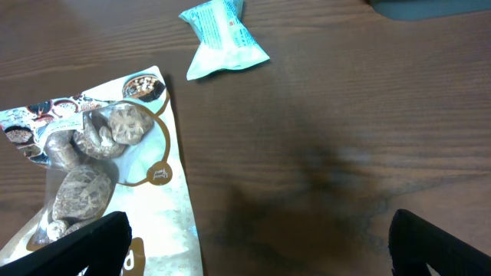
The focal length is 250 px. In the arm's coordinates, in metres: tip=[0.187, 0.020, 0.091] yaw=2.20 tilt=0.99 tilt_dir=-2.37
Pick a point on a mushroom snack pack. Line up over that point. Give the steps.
Mushroom snack pack: pixel (96, 134)
Going straight down, the gripper lands at: (275, 252)
Error right in the picture ~ -0.155 m
Error up in the picture ~ 0.097 m
Picture right, in the arm's axes = (cos(yaw), sin(yaw)) = (cos(2.20), sin(2.20)) = (-0.589, 0.808)
Picture up, in the arm's axes = (-sin(yaw), cos(yaw)) = (-0.808, -0.589)
Move = error right * picture right + error up * picture up = -0.155 * (-0.589, 0.808) + 0.097 * (-0.808, -0.589) = (0.013, -0.182) m
Goal = tip + move = (0.187, 0.020) + (0.013, -0.182) = (0.200, -0.162) m
Distance to move = sqrt(0.013**2 + (-0.182)**2) = 0.182 m
Lined up before the move (within 0.02 m)? 0.182 >= 0.02, so no
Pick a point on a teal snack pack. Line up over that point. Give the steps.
Teal snack pack: pixel (229, 50)
Going straight down, the gripper lands at: (275, 252)
Error right in the picture ~ -0.035 m
Error up in the picture ~ 0.186 m
Picture right, in the arm's axes = (cos(yaw), sin(yaw)) = (cos(2.20), sin(2.20)) = (-0.589, 0.808)
Picture up, in the arm's axes = (-sin(yaw), cos(yaw)) = (-0.808, -0.589)
Move = error right * picture right + error up * picture up = -0.035 * (-0.589, 0.808) + 0.186 * (-0.808, -0.589) = (-0.130, -0.138) m
Goal = tip + move = (0.187, 0.020) + (-0.130, -0.138) = (0.057, -0.118) m
Distance to move = sqrt((-0.130)**2 + (-0.138)**2) = 0.190 m
Lined up before the move (within 0.02 m)? 0.190 >= 0.02, so no
